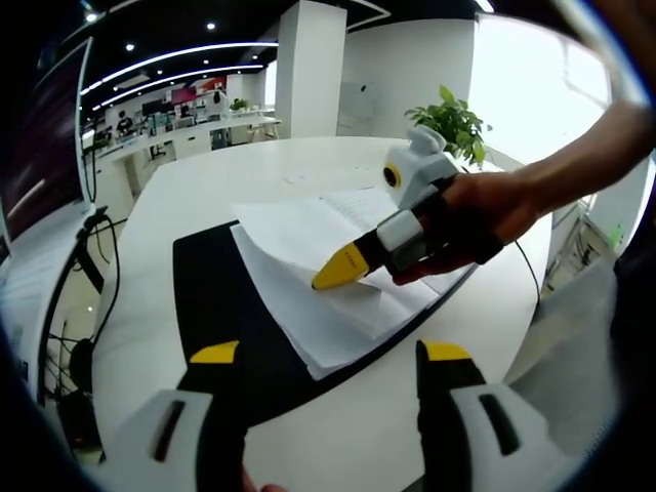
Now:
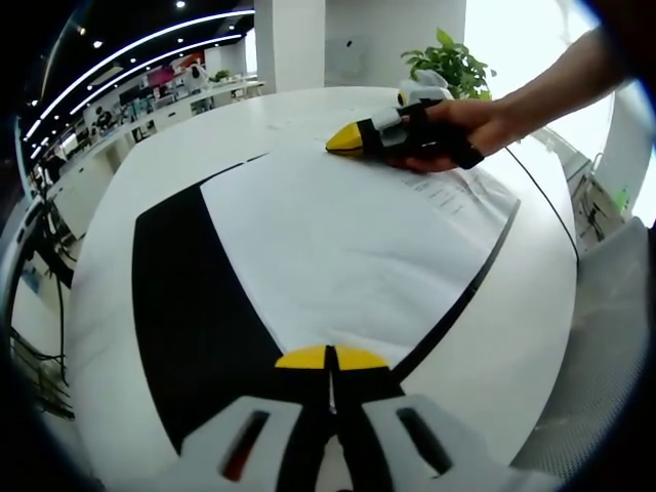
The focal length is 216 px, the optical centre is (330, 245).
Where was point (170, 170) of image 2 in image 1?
[200, 206]
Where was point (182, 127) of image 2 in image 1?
[202, 161]
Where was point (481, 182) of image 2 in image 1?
hidden
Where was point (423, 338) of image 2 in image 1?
[379, 348]
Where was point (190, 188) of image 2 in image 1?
[221, 227]
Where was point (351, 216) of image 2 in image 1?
hidden
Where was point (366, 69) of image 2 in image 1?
[377, 114]
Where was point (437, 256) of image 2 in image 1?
[397, 298]
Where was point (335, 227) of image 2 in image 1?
hidden
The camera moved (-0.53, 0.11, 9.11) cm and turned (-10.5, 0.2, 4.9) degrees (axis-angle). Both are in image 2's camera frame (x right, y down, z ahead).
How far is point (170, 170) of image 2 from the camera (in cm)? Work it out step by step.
In image 1: (200, 206)
Lens distortion: too large to triangulate
Estimated depth ≈ 29.7 cm
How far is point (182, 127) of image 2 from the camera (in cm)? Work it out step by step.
In image 1: (202, 161)
Lens distortion: too large to triangulate
Estimated depth ≈ 54.1 cm
